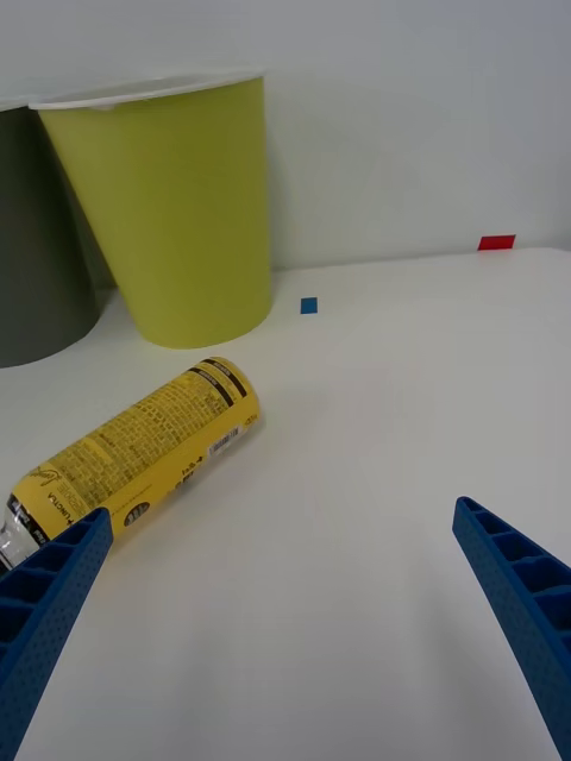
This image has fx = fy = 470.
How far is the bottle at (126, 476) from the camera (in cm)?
30.2
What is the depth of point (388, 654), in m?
0.23
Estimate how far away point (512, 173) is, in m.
0.55
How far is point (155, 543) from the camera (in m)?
0.30
